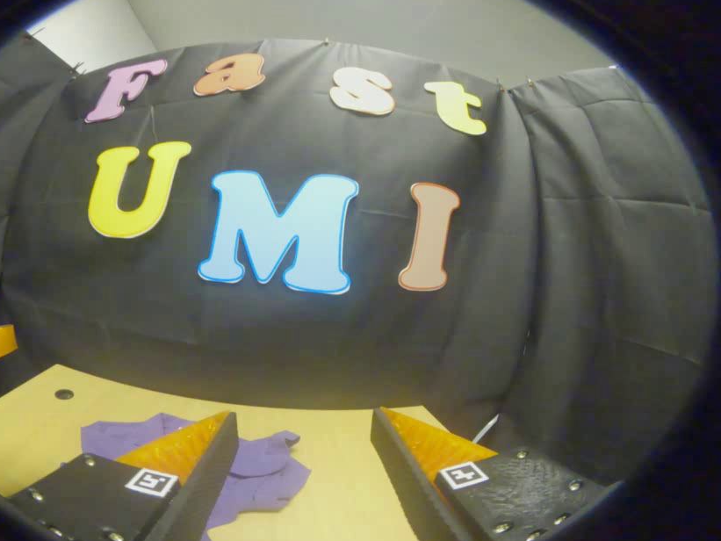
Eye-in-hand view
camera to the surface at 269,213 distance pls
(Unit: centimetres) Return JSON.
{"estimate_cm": 58.4}
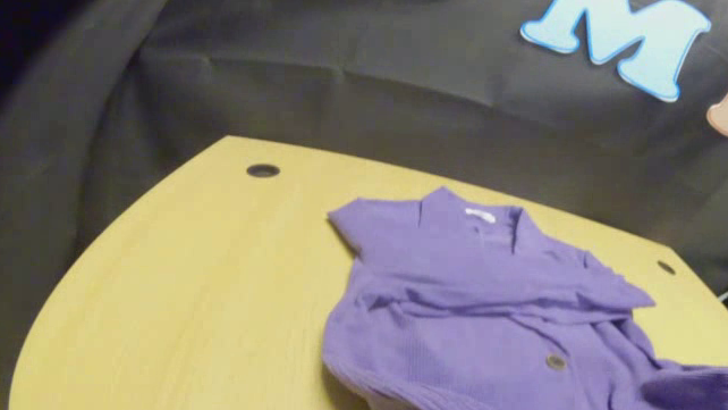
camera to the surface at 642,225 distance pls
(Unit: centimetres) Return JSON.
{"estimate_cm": 74.4}
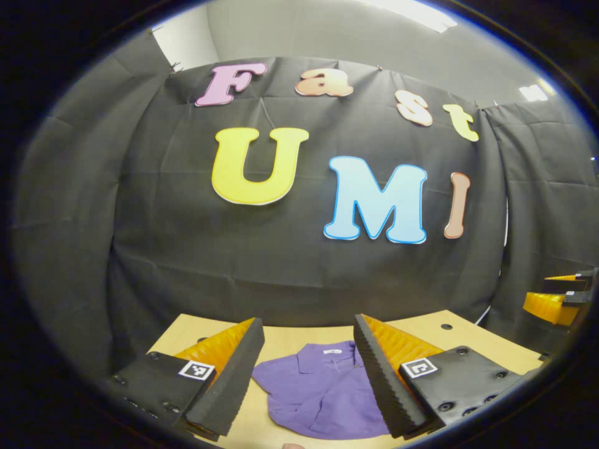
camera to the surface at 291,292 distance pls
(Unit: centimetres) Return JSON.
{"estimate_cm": 66.4}
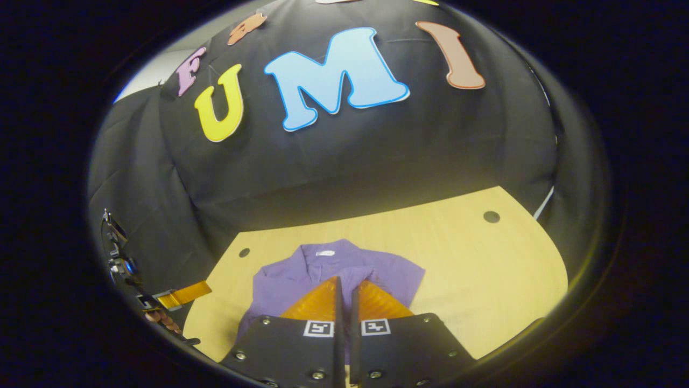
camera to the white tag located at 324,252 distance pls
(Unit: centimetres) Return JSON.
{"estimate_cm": 43.4}
